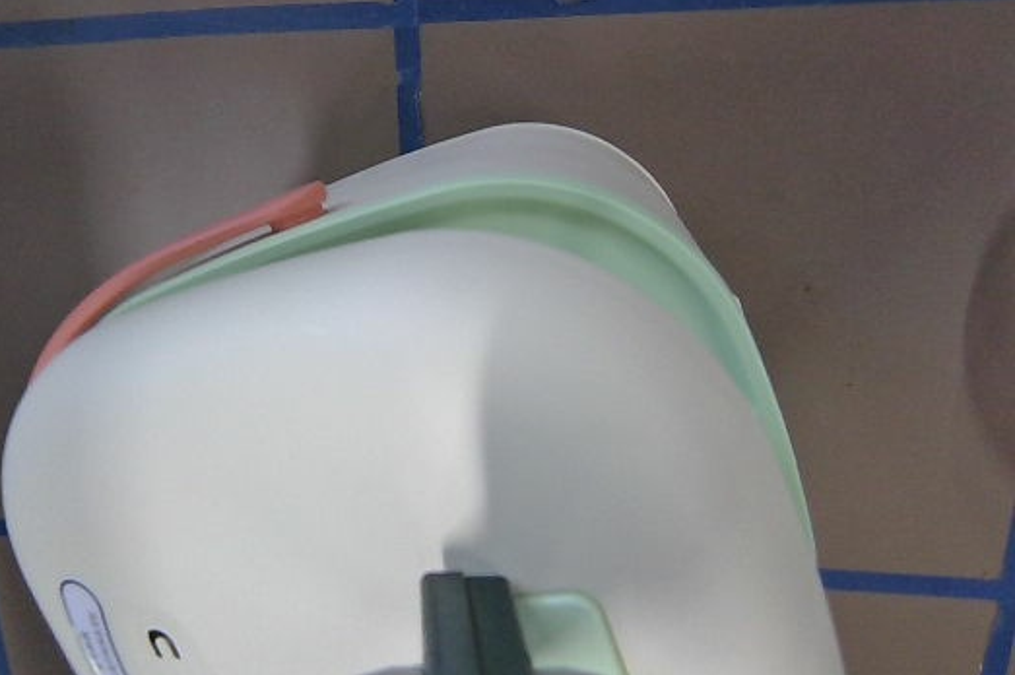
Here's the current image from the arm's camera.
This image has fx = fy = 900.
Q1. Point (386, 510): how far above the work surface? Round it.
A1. Its height is 0.20 m.

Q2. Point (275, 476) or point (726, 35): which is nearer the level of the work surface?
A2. It's point (726, 35).

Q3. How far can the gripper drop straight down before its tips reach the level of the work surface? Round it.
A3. I'd estimate 0.22 m.

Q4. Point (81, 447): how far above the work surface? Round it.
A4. It's 0.19 m up.

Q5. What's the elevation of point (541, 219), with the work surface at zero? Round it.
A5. Its height is 0.15 m.

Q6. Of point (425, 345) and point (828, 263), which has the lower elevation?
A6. It's point (828, 263).

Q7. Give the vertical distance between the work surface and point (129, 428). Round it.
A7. Its height is 0.19 m.

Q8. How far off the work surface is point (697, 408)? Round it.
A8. It's 0.18 m up.

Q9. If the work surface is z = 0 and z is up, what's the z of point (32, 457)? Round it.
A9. It's 0.18 m up.

